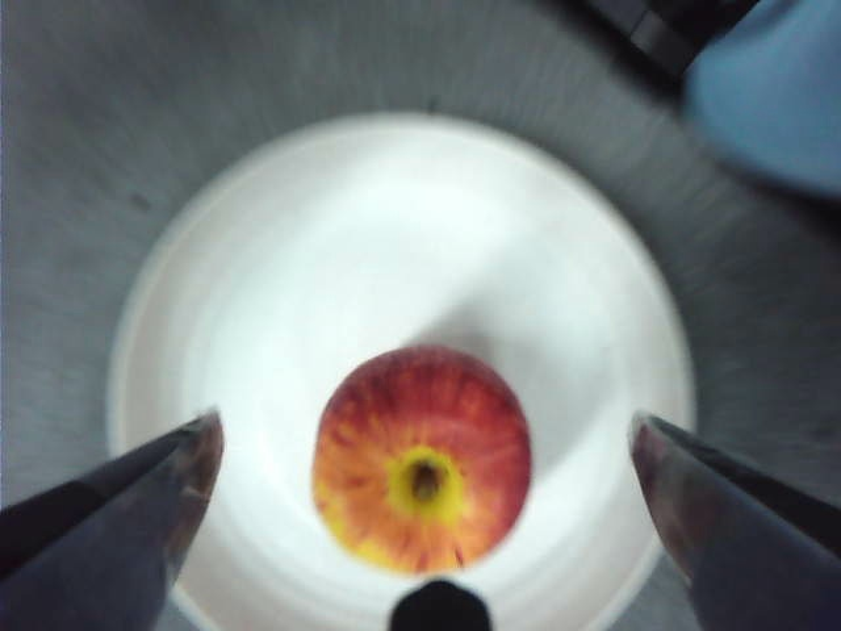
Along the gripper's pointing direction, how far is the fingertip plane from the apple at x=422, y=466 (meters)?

0.025 m

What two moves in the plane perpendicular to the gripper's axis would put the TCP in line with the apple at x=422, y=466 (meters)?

0.002 m to the left; 0.028 m down

